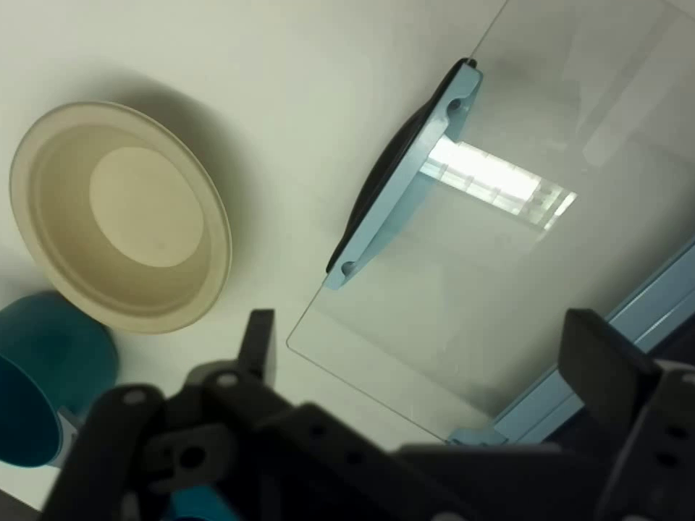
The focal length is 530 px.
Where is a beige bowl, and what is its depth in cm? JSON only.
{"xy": [114, 197], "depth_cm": 37.5}
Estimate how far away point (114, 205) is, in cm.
37.8
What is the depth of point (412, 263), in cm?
33.6
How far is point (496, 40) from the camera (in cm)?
26.9
